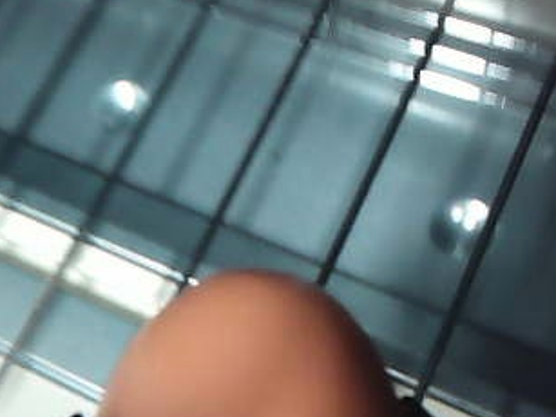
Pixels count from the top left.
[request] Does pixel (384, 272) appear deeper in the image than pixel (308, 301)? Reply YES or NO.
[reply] YES
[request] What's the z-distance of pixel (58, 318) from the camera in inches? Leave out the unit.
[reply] 8.2
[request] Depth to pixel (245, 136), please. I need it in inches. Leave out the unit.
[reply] 8.8
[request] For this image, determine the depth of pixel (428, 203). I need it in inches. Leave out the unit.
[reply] 8.3
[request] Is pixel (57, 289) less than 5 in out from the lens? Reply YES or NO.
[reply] NO
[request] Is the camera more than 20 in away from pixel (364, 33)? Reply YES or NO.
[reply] NO
